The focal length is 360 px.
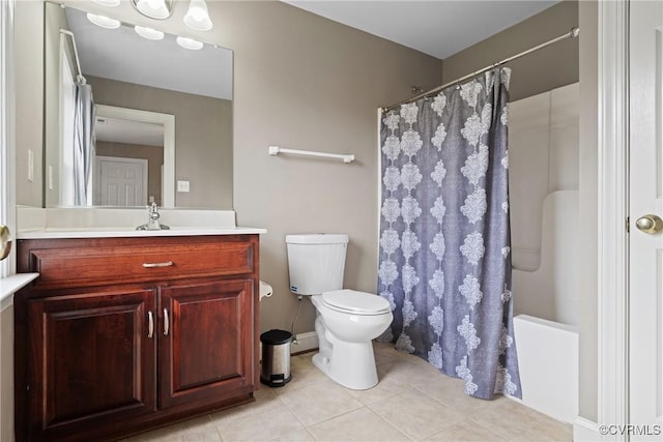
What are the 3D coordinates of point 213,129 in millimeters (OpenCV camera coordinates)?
(-702, -544, 2123)

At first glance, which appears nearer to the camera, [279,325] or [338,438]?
[338,438]

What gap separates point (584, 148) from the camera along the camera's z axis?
1485 mm

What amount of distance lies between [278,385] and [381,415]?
59cm

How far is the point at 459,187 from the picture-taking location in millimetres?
2061

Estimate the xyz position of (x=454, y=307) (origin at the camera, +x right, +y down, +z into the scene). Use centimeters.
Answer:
(72, 51, 208)

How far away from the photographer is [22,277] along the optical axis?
1.16 m

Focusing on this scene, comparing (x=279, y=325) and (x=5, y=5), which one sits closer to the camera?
(x=5, y=5)

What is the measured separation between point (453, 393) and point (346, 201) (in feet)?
4.60

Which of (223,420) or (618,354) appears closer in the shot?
(618,354)

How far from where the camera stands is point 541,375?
66.6 inches

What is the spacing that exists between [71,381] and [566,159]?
275 centimetres

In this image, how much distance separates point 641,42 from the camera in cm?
135

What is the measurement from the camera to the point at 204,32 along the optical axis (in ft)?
6.84

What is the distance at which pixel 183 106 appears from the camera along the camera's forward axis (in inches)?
81.1

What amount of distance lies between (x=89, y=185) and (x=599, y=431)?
2527 millimetres

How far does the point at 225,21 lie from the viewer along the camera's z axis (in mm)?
2137

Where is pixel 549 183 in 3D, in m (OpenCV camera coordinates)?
(1.39, -0.24, 2.26)

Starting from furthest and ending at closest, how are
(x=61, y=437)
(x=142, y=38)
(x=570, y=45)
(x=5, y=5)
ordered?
(x=570, y=45) > (x=142, y=38) > (x=61, y=437) > (x=5, y=5)

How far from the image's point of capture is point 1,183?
3.59 feet

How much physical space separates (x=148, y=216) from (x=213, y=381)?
928 millimetres

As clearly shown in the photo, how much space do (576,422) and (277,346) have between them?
1.41 metres

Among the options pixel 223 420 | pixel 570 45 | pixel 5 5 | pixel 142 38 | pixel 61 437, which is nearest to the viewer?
pixel 5 5
